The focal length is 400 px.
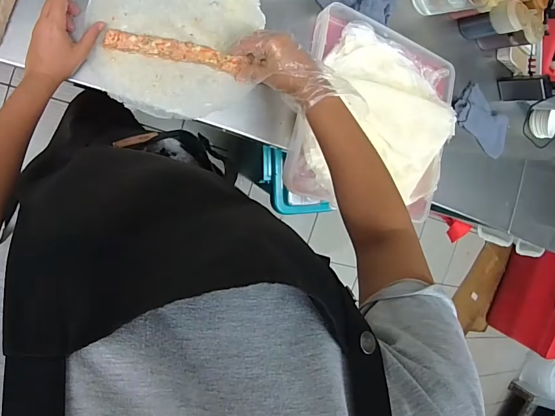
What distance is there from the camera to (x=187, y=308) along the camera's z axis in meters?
0.22

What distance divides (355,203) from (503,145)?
1.986 feet

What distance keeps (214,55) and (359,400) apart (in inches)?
18.18

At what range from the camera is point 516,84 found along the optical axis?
2.648 feet

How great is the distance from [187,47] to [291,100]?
15.9 cm

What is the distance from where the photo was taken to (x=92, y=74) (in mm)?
473

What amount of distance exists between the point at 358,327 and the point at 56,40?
43.9 cm

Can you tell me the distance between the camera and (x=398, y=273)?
1.273ft

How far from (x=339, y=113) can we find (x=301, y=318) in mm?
306

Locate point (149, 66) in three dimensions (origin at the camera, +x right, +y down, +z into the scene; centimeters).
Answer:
(-16.9, -19.1, 49.9)

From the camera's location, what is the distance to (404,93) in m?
0.63

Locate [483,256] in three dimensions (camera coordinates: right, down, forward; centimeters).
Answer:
(123.5, 30.8, 214.8)

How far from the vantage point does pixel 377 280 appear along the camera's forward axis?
0.39 metres

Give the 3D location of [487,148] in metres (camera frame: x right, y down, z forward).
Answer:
(0.470, -0.116, 0.796)

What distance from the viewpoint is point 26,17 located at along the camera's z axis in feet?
1.38

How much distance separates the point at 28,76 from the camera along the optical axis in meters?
0.40

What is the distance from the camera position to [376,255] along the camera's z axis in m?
0.41

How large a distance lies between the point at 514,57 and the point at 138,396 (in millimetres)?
943
